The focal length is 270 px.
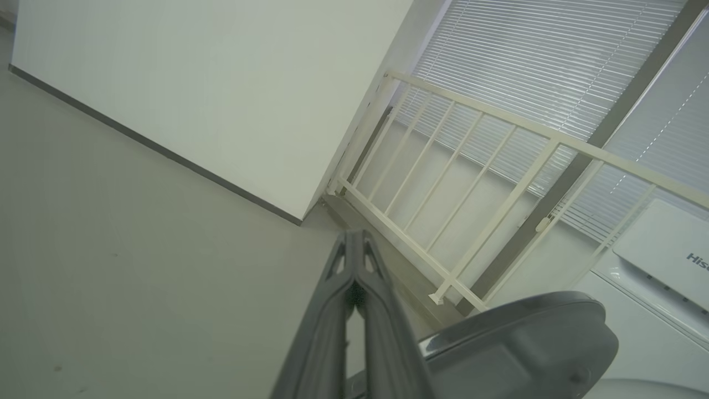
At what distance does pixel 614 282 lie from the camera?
378 millimetres

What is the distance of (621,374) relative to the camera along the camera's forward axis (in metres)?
0.357

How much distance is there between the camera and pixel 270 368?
724mm

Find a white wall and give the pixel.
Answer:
[221,83]

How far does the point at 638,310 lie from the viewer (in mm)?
356

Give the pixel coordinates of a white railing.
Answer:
[471, 167]

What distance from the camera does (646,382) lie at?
0.343 metres
